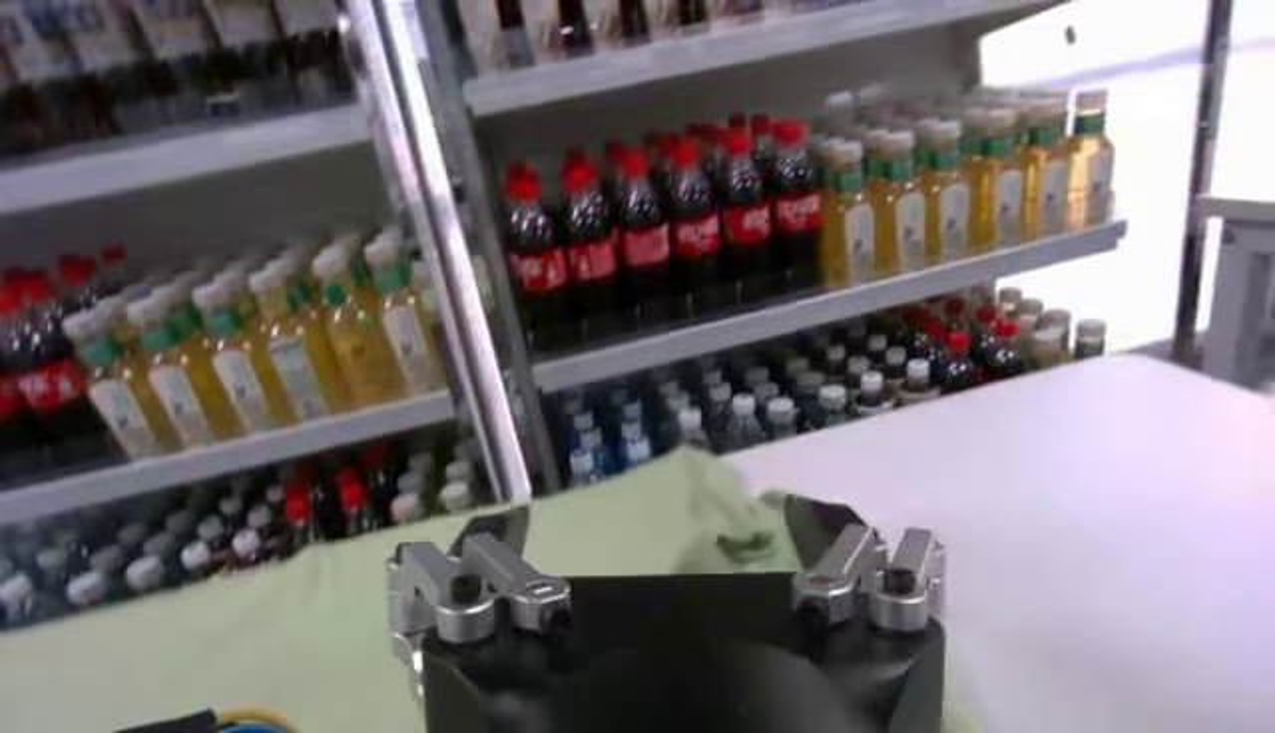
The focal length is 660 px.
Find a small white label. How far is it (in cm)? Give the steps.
Position in the image: (170, 383)
Edges: (162, 367), (201, 446)
Apparent span = √((201 - 162)² + (446 - 367)²) = 88 px
True span ≈ 10.7 cm
Depth = focal length · true span / apparent span = 660 · 10.7 / 88 = 80.2 cm
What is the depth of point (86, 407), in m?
0.812
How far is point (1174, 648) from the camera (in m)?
0.244
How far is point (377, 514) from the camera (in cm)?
92.2
